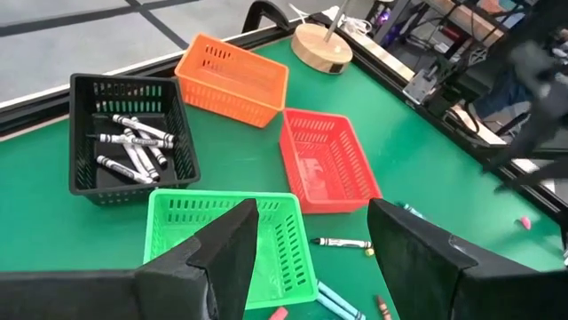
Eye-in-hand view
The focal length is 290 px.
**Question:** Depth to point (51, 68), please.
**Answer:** 49.9 inches.

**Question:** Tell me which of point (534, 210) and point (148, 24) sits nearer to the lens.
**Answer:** Point (534, 210).

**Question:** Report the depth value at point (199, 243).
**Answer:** 2.8 inches.

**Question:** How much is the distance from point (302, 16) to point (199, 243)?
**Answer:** 28.8 inches.

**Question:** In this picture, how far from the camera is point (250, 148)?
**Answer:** 16.8 inches.

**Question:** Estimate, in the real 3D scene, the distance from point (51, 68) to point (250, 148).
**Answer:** 53.6 inches.

